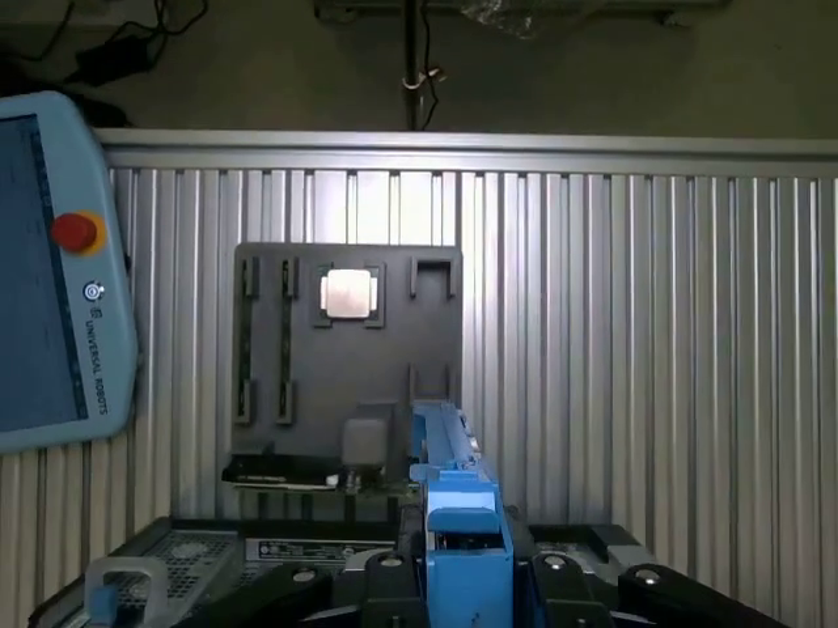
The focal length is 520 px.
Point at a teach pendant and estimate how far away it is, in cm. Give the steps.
Location: (53, 262)
Opposite edges: (68, 98), (68, 442)
Apparent size = 442 - 98 = 344 px
Real size ≈ 29.0 cm
Distance from the camera = focal length × real size / apparent size = 520 × 29.0 / 344 = 43.8 cm
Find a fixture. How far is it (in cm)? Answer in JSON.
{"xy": [347, 347], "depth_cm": 46.1}
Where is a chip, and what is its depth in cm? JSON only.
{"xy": [351, 293], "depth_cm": 45.0}
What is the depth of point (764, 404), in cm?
47.9
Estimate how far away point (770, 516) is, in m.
0.477
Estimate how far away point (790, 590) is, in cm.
47.8
